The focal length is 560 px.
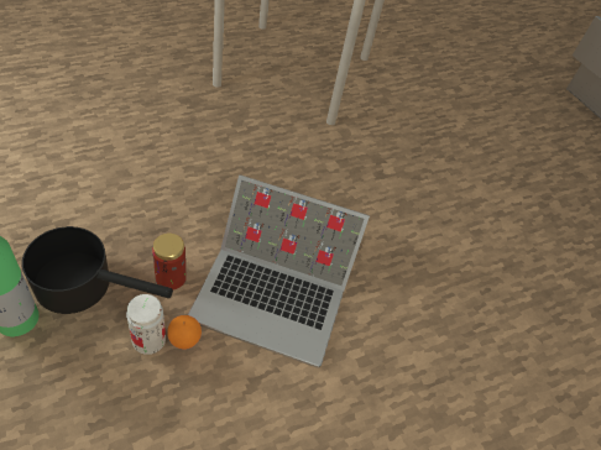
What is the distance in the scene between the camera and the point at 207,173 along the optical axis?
1491 mm

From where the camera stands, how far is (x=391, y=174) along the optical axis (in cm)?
158.8

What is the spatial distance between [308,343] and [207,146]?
0.661m

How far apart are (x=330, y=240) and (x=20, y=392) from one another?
71.7cm

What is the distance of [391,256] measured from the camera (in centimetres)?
139.9

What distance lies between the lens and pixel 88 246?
1242 millimetres

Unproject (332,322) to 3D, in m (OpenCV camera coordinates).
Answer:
(0.070, 0.216, 1.239)

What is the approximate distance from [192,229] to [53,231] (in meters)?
0.324

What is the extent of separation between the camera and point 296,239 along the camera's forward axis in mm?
1282

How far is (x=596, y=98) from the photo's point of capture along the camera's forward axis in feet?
6.158

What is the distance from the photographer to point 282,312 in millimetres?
1236

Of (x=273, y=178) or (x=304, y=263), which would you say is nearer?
(x=304, y=263)

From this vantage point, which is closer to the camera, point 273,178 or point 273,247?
point 273,247

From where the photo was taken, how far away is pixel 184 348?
44.39 inches

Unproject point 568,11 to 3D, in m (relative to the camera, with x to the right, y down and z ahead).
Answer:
(1.083, -0.865, 2.349)

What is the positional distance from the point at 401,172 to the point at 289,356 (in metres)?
0.678

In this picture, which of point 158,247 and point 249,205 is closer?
point 158,247

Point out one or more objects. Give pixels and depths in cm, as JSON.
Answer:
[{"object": "jar", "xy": [146, 324], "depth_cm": 104.2}, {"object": "pot", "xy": [72, 267], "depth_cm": 123.7}]
